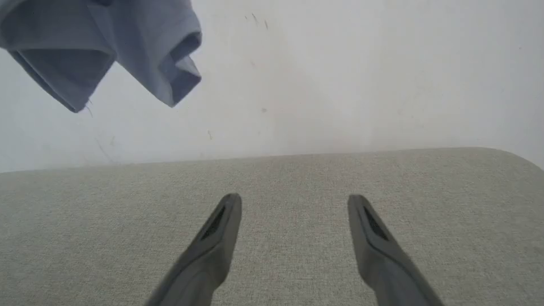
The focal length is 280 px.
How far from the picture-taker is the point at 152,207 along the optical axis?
13.90 inches

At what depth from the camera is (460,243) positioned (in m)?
0.249

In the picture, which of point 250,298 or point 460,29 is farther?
point 460,29

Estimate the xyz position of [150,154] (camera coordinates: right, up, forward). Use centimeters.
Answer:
(-27.6, -0.6, 65.9)

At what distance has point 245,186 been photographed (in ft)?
1.236

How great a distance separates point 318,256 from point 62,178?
451 mm

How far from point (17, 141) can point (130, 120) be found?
0.311 meters

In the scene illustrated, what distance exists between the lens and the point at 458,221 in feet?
0.904

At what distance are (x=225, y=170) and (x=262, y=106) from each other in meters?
0.188

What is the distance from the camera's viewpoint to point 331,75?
1.690 feet

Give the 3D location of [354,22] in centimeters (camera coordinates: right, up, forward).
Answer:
(13.8, 21.9, 46.9)

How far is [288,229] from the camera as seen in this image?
28.9 centimetres

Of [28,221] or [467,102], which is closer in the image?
[28,221]

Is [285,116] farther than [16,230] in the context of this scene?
Yes

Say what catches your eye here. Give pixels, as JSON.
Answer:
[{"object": "garment", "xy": [82, 26]}]

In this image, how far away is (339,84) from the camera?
1.712ft

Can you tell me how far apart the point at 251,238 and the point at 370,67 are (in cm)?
38.0

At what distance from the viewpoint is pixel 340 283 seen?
225 mm
